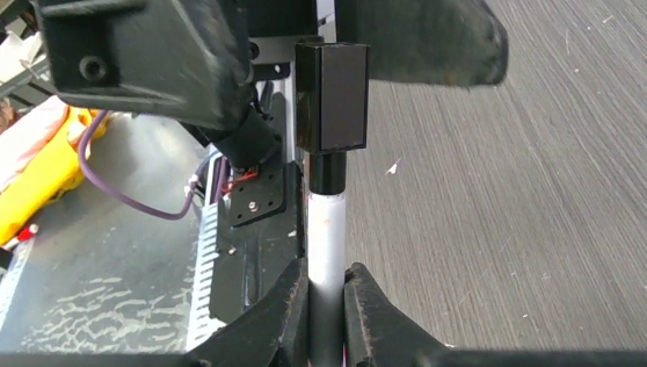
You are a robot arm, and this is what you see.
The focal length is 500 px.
What depth does the camera see the white pen @ (x=325, y=240) at?
around 4.6 inches

What depth does the camera see the black pen cap @ (x=333, y=96) at?
around 4.1 inches

What depth does the camera see point (x=590, y=166) at?
around 15.3 inches

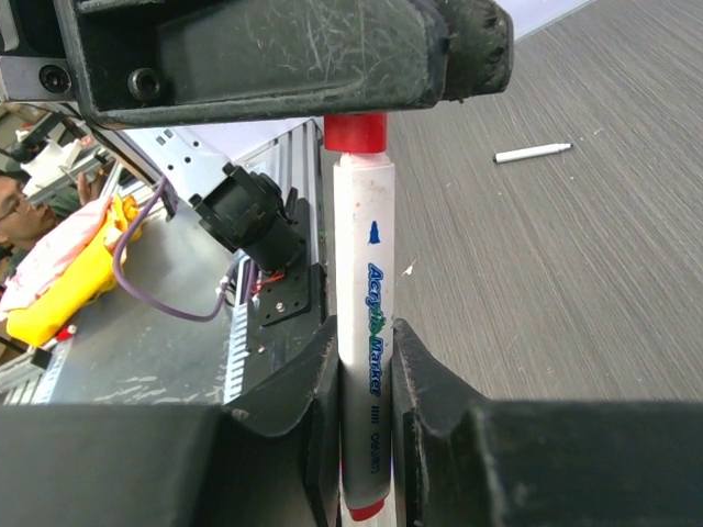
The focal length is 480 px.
What depth does the camera see point (x=338, y=69) at?
around 3.0 inches

What depth does the camera see the white pen @ (x=367, y=317) at?
around 4.1 inches

What depth does the camera see the red cap @ (x=355, y=133) at?
around 3.6 inches

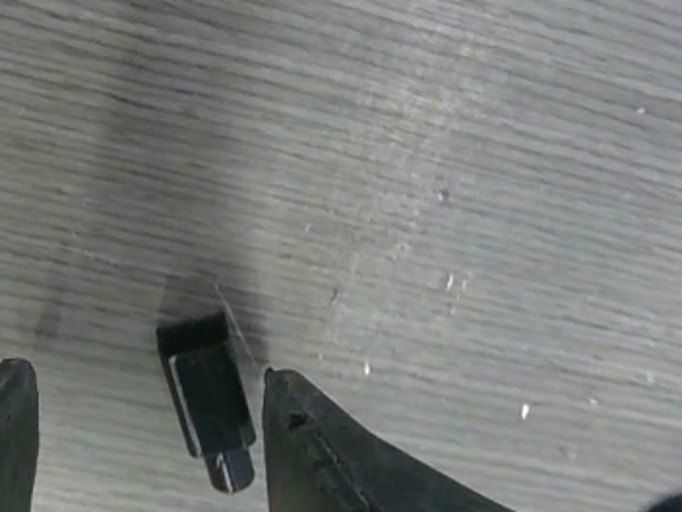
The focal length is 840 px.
What depth does the camera see point (x=97, y=206) at?
around 5.5 inches

What depth does the camera see the stubby black pen cap @ (x=204, y=402) at?
around 5.9 inches

What depth does the camera see point (x=357, y=357) at?
around 6.4 inches

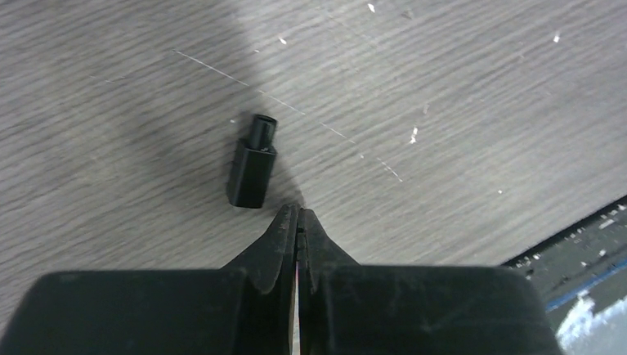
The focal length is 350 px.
What depth does the camera see point (x=594, y=210) at?
around 9.2 inches

What depth does the camera see the black pen cap @ (x=251, y=167) at?
around 5.0 inches

What depth does the camera see point (x=465, y=347) at?
around 1.2 inches

